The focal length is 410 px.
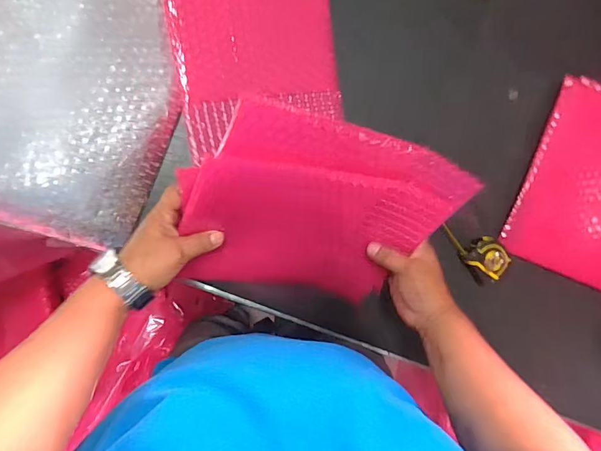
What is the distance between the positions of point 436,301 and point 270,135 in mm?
241

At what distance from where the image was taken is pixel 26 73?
0.427 meters

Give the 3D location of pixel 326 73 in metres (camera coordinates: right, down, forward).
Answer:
(0.034, -0.199, 0.534)

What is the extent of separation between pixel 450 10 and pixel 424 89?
0.364 feet

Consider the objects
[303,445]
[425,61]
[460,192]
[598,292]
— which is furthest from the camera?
[598,292]

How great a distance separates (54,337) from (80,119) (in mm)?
248

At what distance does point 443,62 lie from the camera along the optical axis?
560mm

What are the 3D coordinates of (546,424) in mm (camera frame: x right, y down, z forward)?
(199, 161, 329)

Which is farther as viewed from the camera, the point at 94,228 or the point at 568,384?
the point at 568,384

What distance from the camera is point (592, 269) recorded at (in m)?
0.642

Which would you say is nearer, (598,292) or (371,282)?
(371,282)

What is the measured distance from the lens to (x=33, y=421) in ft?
0.987

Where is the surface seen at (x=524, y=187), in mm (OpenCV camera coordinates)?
(322, -54, 585)

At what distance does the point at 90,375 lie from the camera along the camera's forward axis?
0.343m

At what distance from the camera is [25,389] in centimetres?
30.8

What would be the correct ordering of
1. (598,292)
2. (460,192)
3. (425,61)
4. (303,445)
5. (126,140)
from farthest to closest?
(598,292)
(425,61)
(126,140)
(460,192)
(303,445)

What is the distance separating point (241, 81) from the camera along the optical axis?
0.502 meters

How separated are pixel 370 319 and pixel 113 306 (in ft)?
1.096

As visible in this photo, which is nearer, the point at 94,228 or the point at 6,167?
the point at 6,167

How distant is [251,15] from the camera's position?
498mm

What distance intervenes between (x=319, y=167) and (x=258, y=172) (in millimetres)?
57

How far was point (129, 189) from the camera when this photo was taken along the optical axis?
500mm

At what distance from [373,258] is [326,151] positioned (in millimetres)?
156
